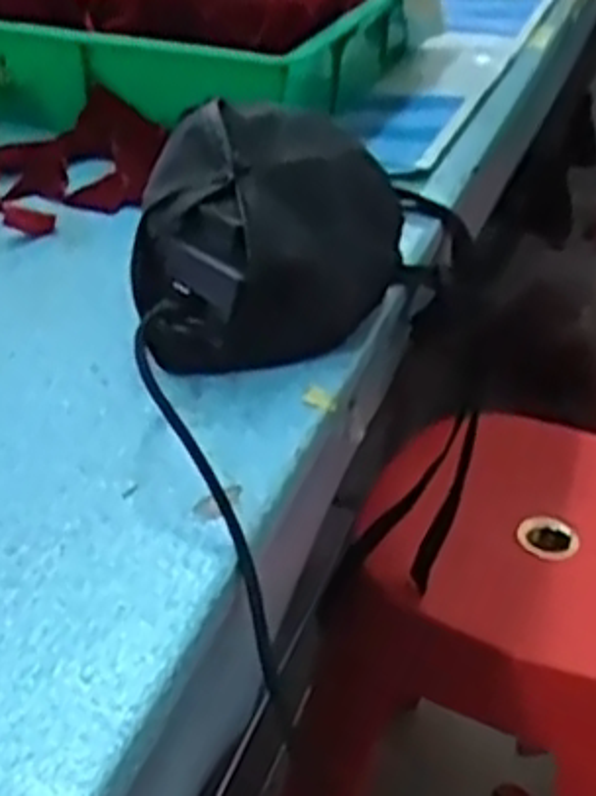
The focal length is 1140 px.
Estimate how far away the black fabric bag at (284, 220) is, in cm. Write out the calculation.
Edges: (221, 99), (221, 373)
Physical size: about 15.6 cm
Apparent size = 373 - 99 = 274 px
Distance = focal length * physical size / apparent size = 1140 * 15.6 / 274 = 64.9 cm
